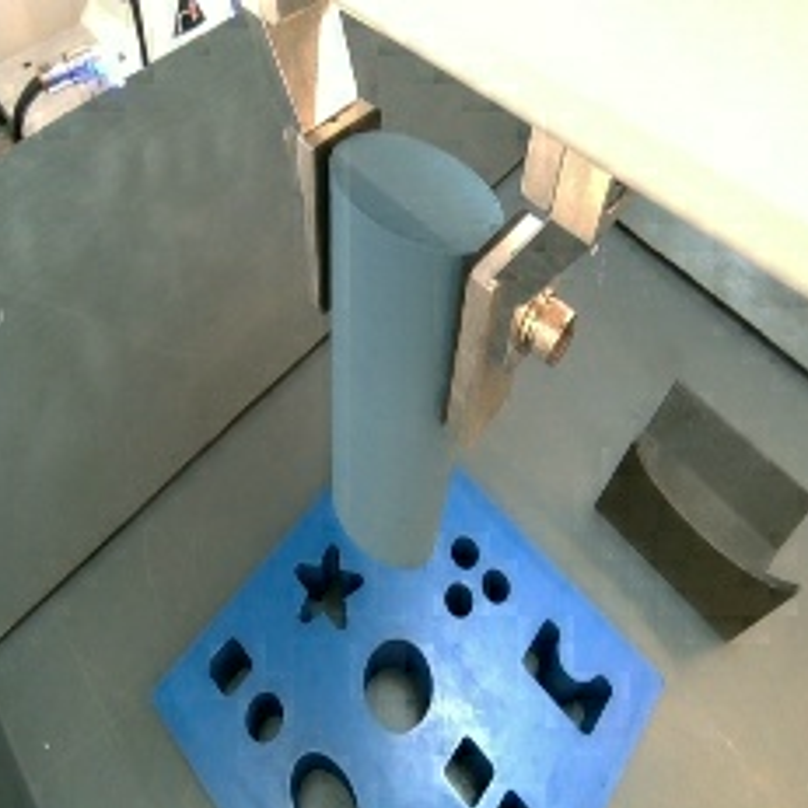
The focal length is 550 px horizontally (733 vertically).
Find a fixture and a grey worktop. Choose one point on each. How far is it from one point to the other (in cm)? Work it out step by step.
Fixture: at (708, 501), depth ≈ 44.0 cm
Grey worktop: at (106, 316), depth ≈ 40.3 cm
Offset across the image ≈ 48.1 cm
Depth offset = 44.0 − 40.3 = 3.7 cm
Straight-line distance = √(offset across the image² + depth offset²) = √(48.1² + 3.7²) = 48.2 cm
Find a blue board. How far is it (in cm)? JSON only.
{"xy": [421, 687], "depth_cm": 37.8}
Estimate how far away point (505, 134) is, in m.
0.579
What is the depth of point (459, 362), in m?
0.128
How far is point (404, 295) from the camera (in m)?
0.125
